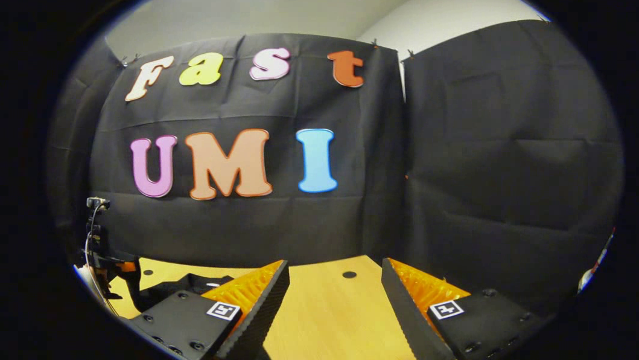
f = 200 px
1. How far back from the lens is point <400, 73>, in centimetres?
91.2 centimetres
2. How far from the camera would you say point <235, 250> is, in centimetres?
73.1 centimetres
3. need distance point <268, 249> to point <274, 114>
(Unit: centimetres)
63.8 centimetres
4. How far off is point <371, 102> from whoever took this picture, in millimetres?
858 millimetres
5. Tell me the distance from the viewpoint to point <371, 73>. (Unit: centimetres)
86.3 centimetres
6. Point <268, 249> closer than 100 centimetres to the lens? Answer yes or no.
yes
